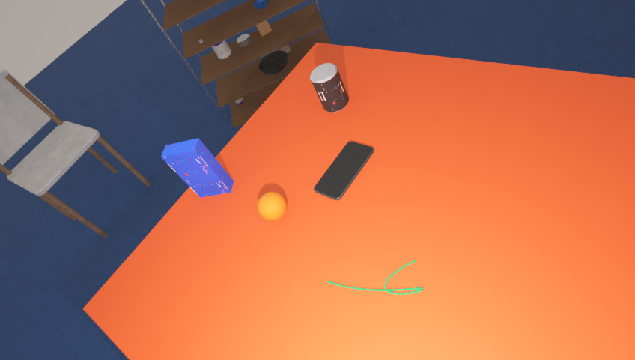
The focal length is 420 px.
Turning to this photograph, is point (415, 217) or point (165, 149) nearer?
point (415, 217)

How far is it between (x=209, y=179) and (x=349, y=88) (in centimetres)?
45.1

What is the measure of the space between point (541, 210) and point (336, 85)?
21.63 inches

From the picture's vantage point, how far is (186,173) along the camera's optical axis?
1.010 m

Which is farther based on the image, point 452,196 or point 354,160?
point 354,160

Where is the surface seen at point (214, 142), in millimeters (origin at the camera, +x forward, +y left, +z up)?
(2577, 638, 230)

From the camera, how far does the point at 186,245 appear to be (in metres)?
1.002

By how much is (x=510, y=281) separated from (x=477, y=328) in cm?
9.7

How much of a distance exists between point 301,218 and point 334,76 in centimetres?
36.6

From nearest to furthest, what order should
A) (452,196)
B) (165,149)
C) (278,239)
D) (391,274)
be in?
(391,274)
(452,196)
(278,239)
(165,149)

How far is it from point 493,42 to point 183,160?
6.312ft

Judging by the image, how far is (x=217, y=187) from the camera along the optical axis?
104.5 cm

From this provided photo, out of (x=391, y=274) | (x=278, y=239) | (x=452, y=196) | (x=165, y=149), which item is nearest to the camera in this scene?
(x=391, y=274)

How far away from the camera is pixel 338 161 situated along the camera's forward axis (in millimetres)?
982

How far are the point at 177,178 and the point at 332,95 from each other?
5.537ft

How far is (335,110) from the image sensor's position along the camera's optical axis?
1.099 metres

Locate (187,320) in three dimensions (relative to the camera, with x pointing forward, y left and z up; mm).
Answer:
(868, 271, -293)

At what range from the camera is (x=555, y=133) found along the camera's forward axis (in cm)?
83.2

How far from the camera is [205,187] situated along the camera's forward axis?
105.1cm

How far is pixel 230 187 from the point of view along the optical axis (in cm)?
105.9

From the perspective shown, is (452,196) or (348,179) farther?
(348,179)

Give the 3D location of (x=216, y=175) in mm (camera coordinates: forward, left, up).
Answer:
(1008, 244, 10)

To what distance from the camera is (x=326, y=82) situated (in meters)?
1.031
